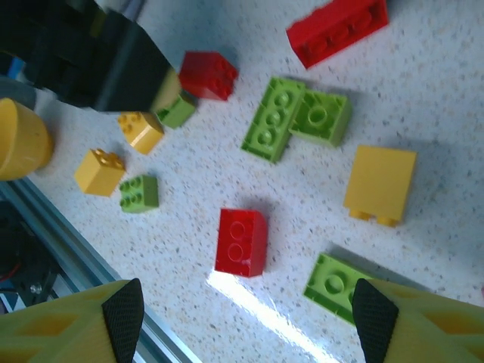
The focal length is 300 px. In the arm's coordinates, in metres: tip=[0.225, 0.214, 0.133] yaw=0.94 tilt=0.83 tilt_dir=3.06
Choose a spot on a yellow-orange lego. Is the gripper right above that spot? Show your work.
Yellow-orange lego: pixel (141, 128)
Spot straight below the gripper: (335, 271)
Error right in the picture ≈ -0.180 m
Error up in the picture ≈ 0.135 m
Picture right, in the arm's axes = (cos(yaw), sin(yaw)) = (cos(0.94), sin(0.94)) = (0.590, 0.808)
Picture up, in the arm's axes = (-sin(yaw), cos(yaw)) = (-0.808, 0.590)
Move = error right · picture right + error up · picture up = -0.180 · (0.590, 0.808) + 0.135 · (-0.808, 0.590) = (-0.215, -0.066) m
New position = tip + move = (0.225, 0.214) + (-0.215, -0.066) = (0.010, 0.148) m
Length of the move = √((-0.215)² + (-0.066)²) = 0.225 m
Lined up (within 0.02 m)? 0.225 ≥ 0.02, so no
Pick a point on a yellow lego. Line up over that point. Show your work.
Yellow lego: pixel (379, 185)
Spot straight below the gripper: (335, 271)
Error right in the picture ≈ 0.033 m
Error up in the picture ≈ 0.049 m
Picture right, in the arm's axes = (cos(yaw), sin(yaw)) = (cos(0.94), sin(0.94)) = (0.590, 0.808)
Picture up, in the arm's axes = (-sin(yaw), cos(yaw)) = (-0.808, 0.590)
Move = error right · picture right + error up · picture up = 0.033 · (0.590, 0.808) + 0.049 · (-0.808, 0.590) = (-0.020, 0.056) m
New position = tip + move = (0.225, 0.214) + (-0.020, 0.056) = (0.205, 0.270) m
Length of the move = √((-0.020)² + 0.056²) = 0.059 m
Lined up already (within 0.02 m)? 0.059 ≥ 0.02, so no
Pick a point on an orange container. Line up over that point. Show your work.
Orange container: pixel (26, 141)
Spot straight below the gripper: (335, 271)
Error right in the picture ≈ -0.364 m
Error up in the picture ≈ 0.150 m
Picture right, in the arm's axes = (cos(yaw), sin(yaw)) = (cos(0.94), sin(0.94)) = (0.590, 0.808)
Picture up, in the arm's axes = (-sin(yaw), cos(yaw)) = (-0.808, 0.590)
Move = error right · picture right + error up · picture up = -0.364 · (0.590, 0.808) + 0.150 · (-0.808, 0.590) = (-0.336, -0.206) m
New position = tip + move = (0.225, 0.214) + (-0.336, -0.206) = (-0.111, 0.008) m
Length of the move = √((-0.336)² + (-0.206)²) = 0.394 m
Lined up already (within 0.02 m)? 0.394 ≥ 0.02, so no
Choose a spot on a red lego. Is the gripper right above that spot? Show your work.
Red lego: pixel (338, 24)
Spot straight below the gripper: (335, 271)
Error right in the picture ≈ 0.019 m
Error up in the picture ≈ 0.162 m
Picture right, in the arm's axes = (cos(yaw), sin(yaw)) = (cos(0.94), sin(0.94)) = (0.590, 0.808)
Picture up, in the arm's axes = (-sin(yaw), cos(yaw)) = (-0.808, 0.590)
Move = error right · picture right + error up · picture up = 0.019 · (0.590, 0.808) + 0.162 · (-0.808, 0.590) = (-0.120, 0.111) m
New position = tip + move = (0.225, 0.214) + (-0.120, 0.111) = (0.105, 0.325) m
Length of the move = √((-0.120)² + 0.111²) = 0.163 m
Lined up (within 0.02 m)? 0.163 ≥ 0.02, so no
